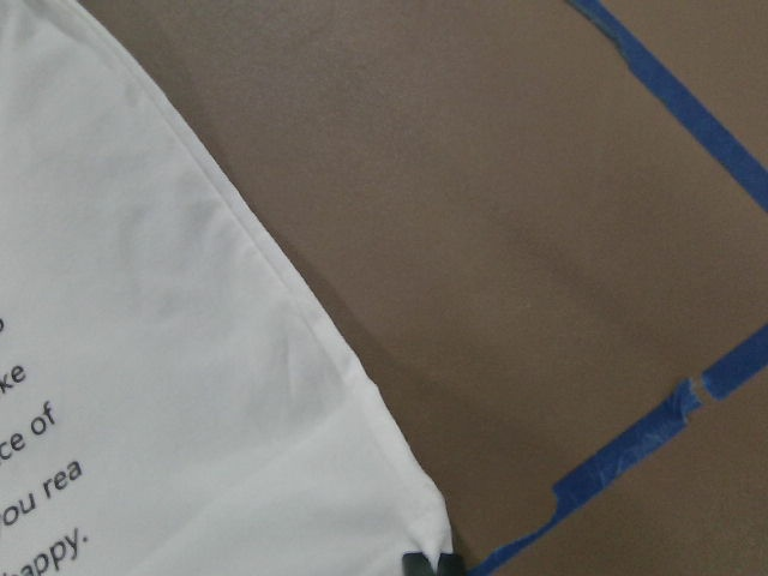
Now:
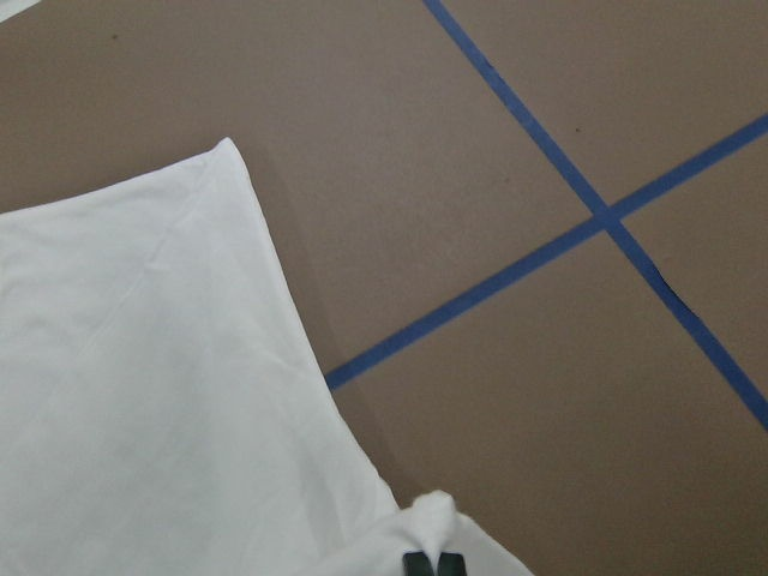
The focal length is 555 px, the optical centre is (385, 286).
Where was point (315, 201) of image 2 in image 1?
out of view
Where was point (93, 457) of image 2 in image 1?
out of view
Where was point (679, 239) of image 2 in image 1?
out of view
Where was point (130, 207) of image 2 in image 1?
out of view
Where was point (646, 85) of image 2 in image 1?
out of view
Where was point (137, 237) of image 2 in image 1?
out of view
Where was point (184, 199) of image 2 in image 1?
out of view
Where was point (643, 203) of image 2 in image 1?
out of view
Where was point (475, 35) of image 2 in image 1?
out of view
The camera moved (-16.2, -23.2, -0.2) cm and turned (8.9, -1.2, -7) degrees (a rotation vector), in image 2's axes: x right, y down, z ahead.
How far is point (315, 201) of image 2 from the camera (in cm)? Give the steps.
Same point in image 1: out of view, so can't triangulate
Estimated depth ≈ 35.2 cm
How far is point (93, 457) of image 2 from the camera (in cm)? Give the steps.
Same point in image 1: out of view, so can't triangulate
Estimated depth ≈ 31.3 cm
